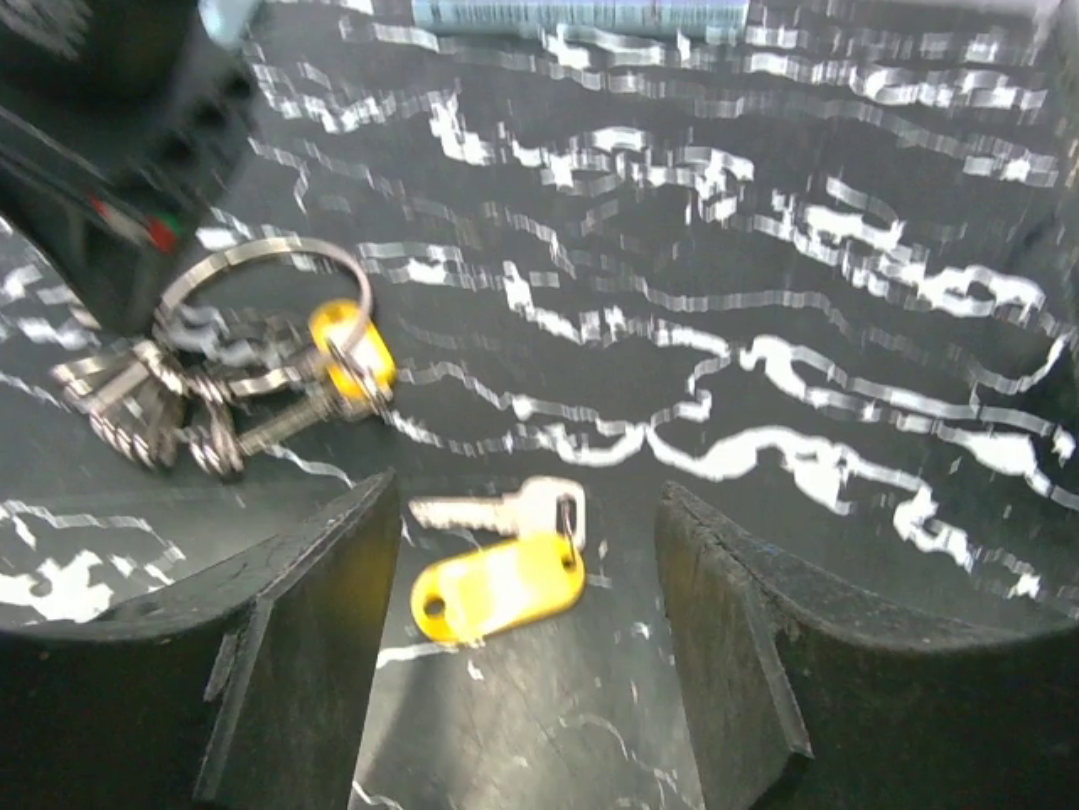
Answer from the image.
- How far is the yellow tag located at (474,594) to the key located at (548,505)?
A. 2.5 cm
B. 1.8 cm
C. 3.6 cm
D. 5.1 cm
- C. 3.6 cm
- What's the actual width across the yellow tag located at (474,594)?
A. 3.5 cm
B. 5.4 cm
C. 2.3 cm
- C. 2.3 cm
